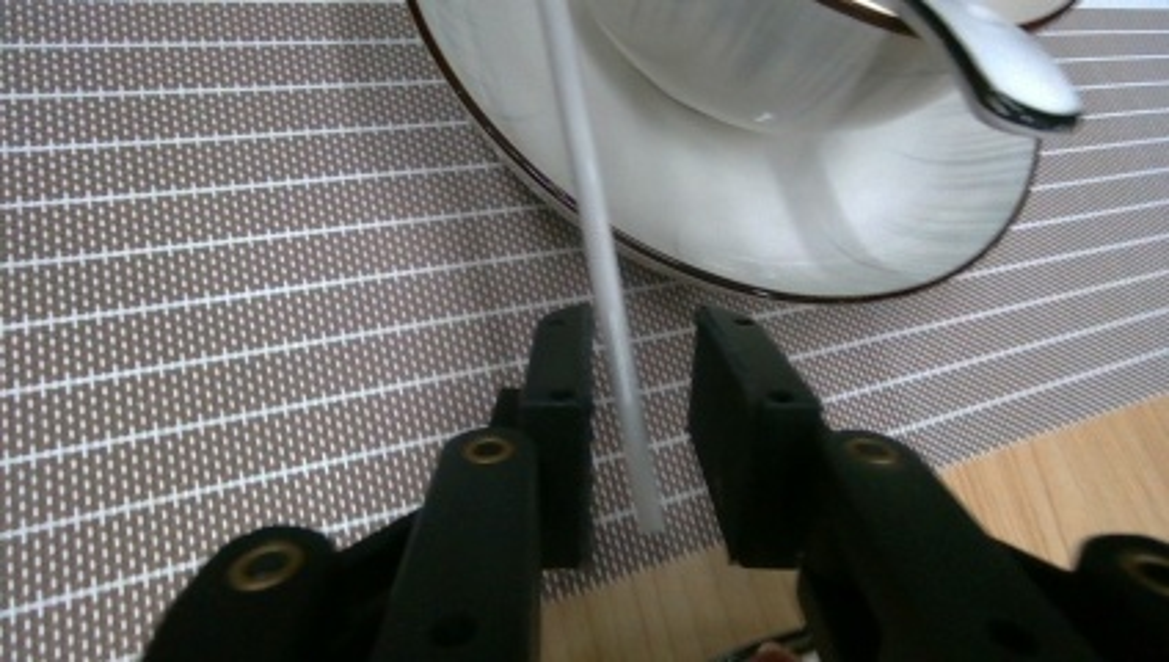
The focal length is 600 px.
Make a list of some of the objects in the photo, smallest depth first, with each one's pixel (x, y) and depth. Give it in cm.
1. silver metal spoon: [1007, 78], 7.8 cm
2. white ceramic cup: [748, 64], 10.9 cm
3. gray woven placemat: [260, 260], 12.9 cm
4. white saucer: [908, 202], 16.7 cm

